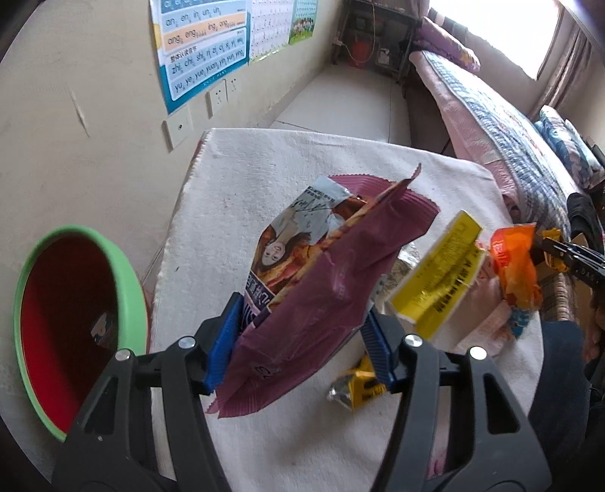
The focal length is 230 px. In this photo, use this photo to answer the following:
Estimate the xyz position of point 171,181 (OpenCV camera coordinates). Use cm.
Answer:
(-33.9, -15.1, 53.5)

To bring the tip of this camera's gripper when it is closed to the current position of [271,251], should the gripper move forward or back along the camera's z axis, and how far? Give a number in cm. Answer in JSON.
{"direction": "back", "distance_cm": 1.9}

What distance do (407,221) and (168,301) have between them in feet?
0.65

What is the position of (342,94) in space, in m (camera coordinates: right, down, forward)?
(0.289, -0.983, 1.356)

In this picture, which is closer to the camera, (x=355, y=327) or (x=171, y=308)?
(x=355, y=327)

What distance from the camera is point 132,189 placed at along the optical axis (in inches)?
15.83

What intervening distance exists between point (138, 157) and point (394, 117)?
4.808 ft

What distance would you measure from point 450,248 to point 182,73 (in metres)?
0.60

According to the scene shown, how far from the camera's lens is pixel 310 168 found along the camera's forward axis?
0.933 ft

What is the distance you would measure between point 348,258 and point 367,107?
1542mm

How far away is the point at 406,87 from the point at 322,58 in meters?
0.78

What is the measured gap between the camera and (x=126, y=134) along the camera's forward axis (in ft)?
1.07

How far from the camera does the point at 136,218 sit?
0.45m

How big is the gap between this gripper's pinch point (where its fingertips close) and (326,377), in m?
0.09

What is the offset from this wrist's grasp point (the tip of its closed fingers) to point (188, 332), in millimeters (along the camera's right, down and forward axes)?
(-96, 46, 41)

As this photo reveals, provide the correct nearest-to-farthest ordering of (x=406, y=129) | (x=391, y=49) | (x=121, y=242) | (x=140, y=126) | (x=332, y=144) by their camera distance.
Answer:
(x=332, y=144) < (x=140, y=126) < (x=121, y=242) < (x=406, y=129) < (x=391, y=49)

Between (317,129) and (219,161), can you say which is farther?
(317,129)

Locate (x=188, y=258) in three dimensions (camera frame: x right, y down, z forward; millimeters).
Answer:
(-107, 19, 204)

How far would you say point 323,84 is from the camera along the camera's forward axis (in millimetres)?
1406

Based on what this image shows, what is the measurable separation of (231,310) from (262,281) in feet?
0.07

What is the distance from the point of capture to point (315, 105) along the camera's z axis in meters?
1.22

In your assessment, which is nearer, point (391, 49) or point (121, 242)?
point (121, 242)

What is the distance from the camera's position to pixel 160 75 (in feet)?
1.07

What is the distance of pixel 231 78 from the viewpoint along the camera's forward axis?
0.58 meters

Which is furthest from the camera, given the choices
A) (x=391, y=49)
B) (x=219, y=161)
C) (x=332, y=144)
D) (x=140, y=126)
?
(x=391, y=49)

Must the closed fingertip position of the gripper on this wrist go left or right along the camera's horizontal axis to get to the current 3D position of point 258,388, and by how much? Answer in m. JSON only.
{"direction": "left", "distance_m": 0.021}

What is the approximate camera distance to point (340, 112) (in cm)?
121.2
